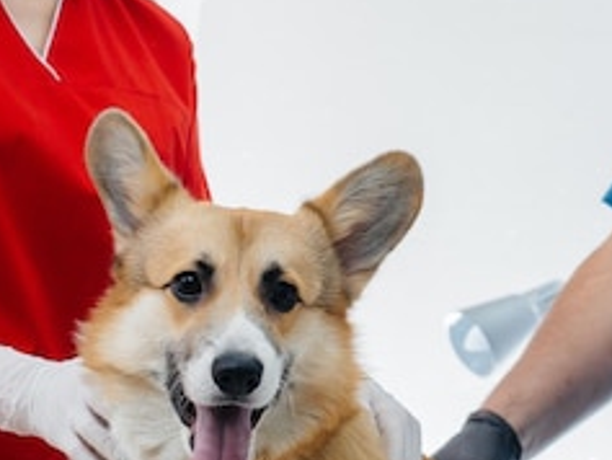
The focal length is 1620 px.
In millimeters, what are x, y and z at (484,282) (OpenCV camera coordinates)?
(347, 103, 3137)

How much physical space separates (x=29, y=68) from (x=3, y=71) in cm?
4

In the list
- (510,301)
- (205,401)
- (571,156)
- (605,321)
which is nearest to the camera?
(205,401)

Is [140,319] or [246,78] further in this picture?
[246,78]

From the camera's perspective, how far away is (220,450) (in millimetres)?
1273

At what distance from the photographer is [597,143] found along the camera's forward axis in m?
3.12

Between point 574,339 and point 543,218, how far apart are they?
4.42 ft

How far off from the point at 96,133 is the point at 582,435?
1877 mm

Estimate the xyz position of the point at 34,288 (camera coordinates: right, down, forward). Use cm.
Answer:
(-27, 6, 164)

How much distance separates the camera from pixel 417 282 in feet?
10.3

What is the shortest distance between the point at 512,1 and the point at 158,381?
1962 millimetres

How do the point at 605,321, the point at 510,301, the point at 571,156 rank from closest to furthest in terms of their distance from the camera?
the point at 605,321 < the point at 510,301 < the point at 571,156

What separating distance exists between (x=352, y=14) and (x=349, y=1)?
26 mm

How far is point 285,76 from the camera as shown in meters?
3.19

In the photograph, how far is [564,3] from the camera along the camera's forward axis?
3.14 metres

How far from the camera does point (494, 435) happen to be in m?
1.72

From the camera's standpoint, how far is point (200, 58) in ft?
10.5

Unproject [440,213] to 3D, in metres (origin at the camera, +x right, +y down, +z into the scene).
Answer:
(0.26, -0.03, 3.14)

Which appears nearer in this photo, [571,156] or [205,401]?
[205,401]

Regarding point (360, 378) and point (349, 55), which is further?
point (349, 55)

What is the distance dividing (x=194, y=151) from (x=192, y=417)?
584mm

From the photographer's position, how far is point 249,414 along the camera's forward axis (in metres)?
1.29

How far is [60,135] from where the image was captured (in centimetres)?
164
